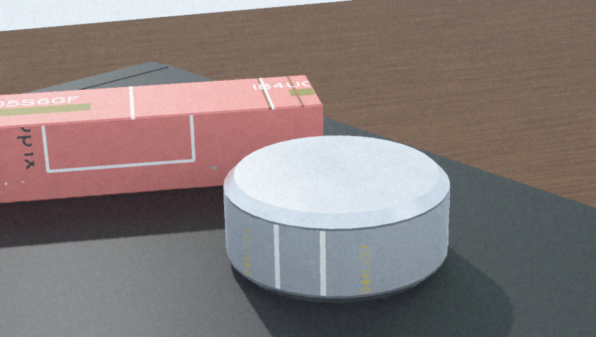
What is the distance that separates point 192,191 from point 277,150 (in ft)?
0.222

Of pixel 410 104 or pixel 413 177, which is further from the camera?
pixel 410 104

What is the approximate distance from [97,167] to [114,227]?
0.121ft

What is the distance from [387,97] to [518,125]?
55.0 centimetres

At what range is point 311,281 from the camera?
38.3 cm

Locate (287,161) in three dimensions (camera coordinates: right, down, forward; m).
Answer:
(-0.004, -0.003, 0.422)

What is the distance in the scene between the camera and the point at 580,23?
5.174 m

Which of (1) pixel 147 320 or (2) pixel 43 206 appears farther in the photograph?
(2) pixel 43 206

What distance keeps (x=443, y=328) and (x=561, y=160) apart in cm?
329.6

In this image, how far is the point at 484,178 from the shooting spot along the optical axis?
0.493 m

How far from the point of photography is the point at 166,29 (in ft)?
17.135

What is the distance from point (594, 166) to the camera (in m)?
3.516

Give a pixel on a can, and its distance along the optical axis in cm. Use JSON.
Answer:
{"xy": [337, 217], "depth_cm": 37.6}

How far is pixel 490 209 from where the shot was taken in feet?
1.515

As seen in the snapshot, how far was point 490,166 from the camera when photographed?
138.87 inches

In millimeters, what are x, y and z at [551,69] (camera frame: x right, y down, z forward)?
(1038, -405, 4495)

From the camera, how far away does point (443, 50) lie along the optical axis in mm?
4796

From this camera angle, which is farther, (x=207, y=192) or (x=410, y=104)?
(x=410, y=104)
